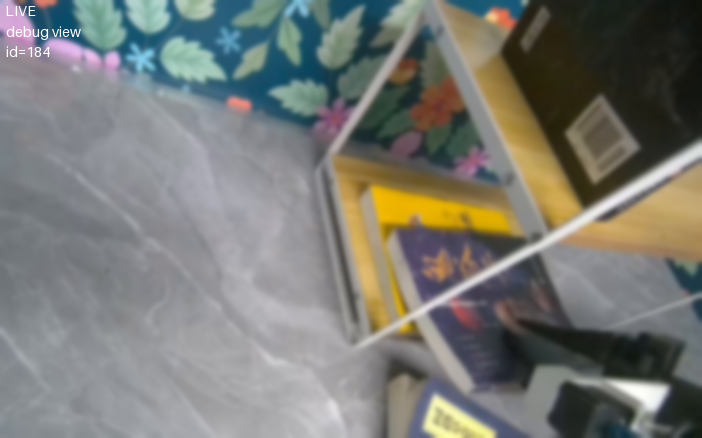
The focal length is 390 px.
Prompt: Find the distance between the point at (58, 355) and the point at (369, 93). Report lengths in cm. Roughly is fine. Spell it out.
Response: thirty-four centimetres

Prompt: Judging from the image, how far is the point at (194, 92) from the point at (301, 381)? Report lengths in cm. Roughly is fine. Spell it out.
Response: thirty-four centimetres

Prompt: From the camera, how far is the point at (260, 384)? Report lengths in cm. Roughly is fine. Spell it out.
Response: thirty-one centimetres

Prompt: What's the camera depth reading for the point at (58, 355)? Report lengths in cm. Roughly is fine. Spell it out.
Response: twenty-four centimetres

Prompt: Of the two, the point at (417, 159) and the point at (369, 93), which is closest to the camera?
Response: the point at (369, 93)

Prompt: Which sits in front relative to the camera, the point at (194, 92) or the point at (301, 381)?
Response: the point at (301, 381)

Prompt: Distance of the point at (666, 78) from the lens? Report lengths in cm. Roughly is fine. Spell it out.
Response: twenty-four centimetres

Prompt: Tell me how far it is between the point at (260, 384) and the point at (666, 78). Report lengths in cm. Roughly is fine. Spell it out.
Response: thirty-one centimetres

